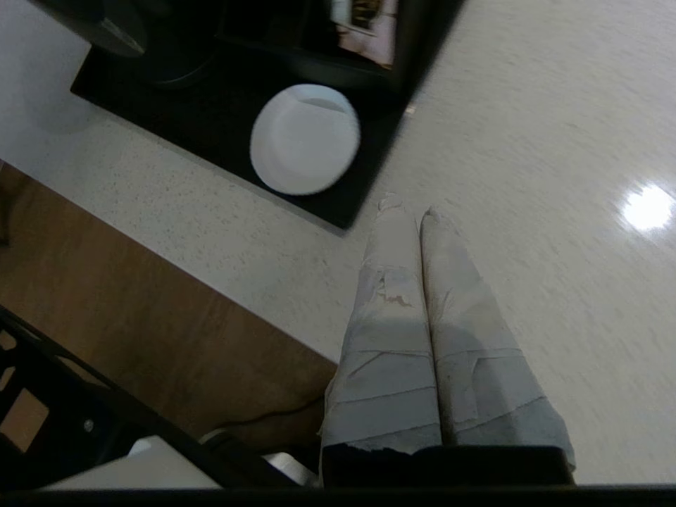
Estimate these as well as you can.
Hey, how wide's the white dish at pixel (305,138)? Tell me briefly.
Just about 4.0 inches.
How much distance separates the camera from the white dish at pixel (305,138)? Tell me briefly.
16.3 inches, roughly.
